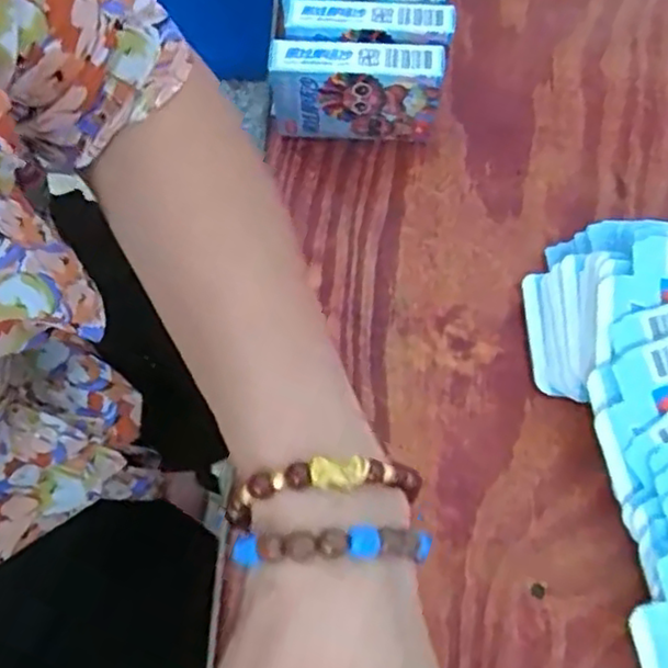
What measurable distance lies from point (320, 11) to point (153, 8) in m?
0.139

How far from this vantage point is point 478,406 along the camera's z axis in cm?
37.4

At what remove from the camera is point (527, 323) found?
38.2 centimetres

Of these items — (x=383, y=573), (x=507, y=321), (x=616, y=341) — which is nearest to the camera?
(x=383, y=573)

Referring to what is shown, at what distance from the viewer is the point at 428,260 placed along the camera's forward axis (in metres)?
0.400

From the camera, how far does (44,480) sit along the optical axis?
0.359m

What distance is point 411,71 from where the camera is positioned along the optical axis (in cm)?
35.9

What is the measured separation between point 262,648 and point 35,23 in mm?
209

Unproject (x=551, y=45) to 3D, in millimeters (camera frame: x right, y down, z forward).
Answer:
(138, -187, 443)

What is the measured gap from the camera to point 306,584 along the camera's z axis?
0.663ft

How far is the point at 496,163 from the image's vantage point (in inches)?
16.43

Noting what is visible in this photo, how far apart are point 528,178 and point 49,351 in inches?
11.19

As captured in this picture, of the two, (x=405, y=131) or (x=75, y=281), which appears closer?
(x=75, y=281)

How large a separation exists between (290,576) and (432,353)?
0.198 metres

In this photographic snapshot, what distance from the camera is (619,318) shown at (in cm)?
33.7

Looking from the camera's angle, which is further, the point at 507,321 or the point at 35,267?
the point at 507,321

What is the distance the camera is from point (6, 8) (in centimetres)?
21.6

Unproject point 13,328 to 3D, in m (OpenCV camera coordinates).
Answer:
(-0.127, -0.004, 0.277)

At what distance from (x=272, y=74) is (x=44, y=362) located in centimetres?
19.6

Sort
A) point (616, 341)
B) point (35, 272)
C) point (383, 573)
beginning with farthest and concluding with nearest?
point (616, 341) → point (35, 272) → point (383, 573)

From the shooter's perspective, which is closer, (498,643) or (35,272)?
(35,272)

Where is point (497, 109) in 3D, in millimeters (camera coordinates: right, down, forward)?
(100, -141, 430)

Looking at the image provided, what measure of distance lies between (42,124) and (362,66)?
17.3 cm
